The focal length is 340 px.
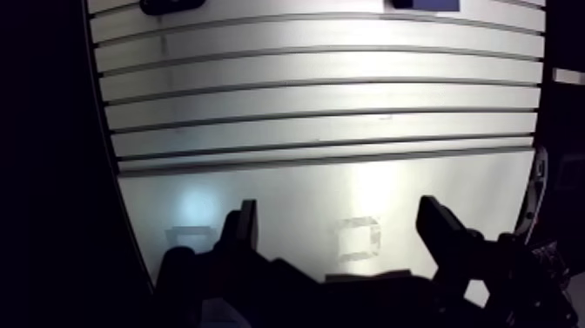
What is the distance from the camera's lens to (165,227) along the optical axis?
0.578m

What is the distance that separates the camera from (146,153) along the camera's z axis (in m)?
0.531

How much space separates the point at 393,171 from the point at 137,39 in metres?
0.463

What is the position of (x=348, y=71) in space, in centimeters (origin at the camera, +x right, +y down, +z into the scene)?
(10.3, -14.5, 48.2)

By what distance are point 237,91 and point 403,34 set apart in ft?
0.887

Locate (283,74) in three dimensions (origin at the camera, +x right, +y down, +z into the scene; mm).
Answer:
(5, -137, 484)

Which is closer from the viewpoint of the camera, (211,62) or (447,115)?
(211,62)

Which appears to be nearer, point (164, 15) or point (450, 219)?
point (450, 219)

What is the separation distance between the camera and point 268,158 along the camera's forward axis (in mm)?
539

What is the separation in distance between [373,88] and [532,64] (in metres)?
0.330

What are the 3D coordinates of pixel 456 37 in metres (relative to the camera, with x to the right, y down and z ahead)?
(0.285, -0.210, 0.455)

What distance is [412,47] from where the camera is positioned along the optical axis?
472 mm

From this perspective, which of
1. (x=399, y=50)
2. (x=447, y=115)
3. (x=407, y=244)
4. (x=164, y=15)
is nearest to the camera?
(x=164, y=15)

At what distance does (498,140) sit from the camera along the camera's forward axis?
529 millimetres

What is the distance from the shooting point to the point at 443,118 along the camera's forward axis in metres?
0.512

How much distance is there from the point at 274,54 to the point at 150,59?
0.630 feet

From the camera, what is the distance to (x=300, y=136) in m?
0.524

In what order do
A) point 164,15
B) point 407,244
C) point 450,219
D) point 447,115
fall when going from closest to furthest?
1. point 450,219
2. point 164,15
3. point 447,115
4. point 407,244

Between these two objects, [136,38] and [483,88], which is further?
[483,88]

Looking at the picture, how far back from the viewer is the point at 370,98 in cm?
50.0

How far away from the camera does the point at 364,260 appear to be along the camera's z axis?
61.2 centimetres

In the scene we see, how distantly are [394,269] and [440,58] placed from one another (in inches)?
16.26

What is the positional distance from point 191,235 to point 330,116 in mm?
321
